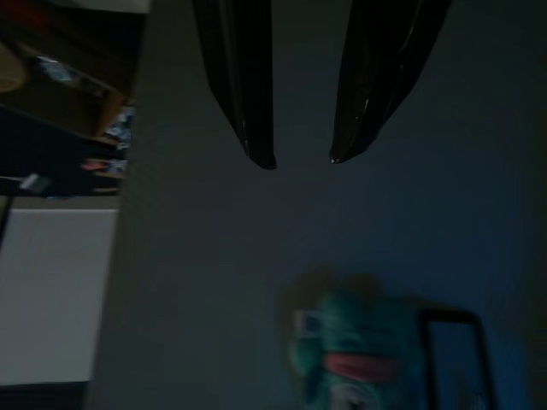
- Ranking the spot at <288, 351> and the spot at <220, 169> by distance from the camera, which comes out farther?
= spot at <220, 169>
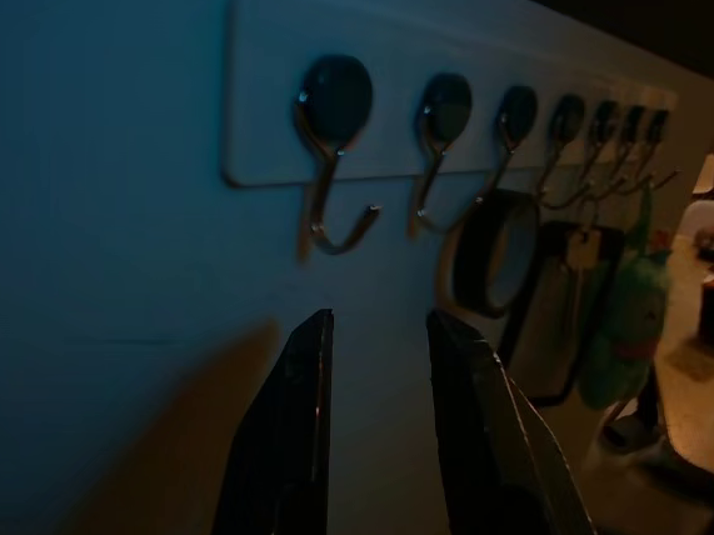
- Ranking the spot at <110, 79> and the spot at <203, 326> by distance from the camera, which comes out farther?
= spot at <203, 326>
